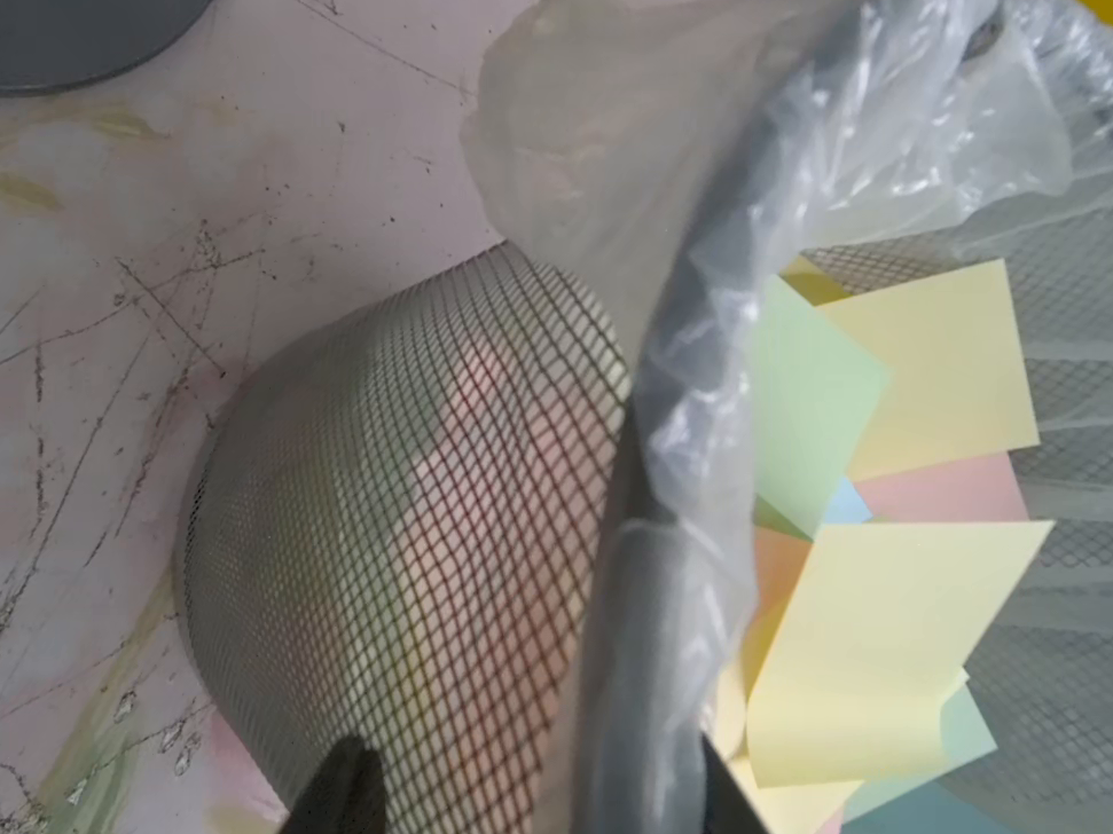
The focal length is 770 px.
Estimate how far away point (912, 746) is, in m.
0.194
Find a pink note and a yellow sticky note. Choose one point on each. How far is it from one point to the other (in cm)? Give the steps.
Pink note: at (963, 492), depth ≈ 22.2 cm
Yellow sticky note: at (940, 335), depth ≈ 20.9 cm
Offset across the image ≈ 4.4 cm
Depth offset = 22.2 - 20.9 = 1.3 cm
Straight-line distance = √(offset across the image² + depth offset²) = √(4.4² + 1.3²) = 4.6 cm
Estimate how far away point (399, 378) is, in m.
0.171
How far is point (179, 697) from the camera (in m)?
0.286
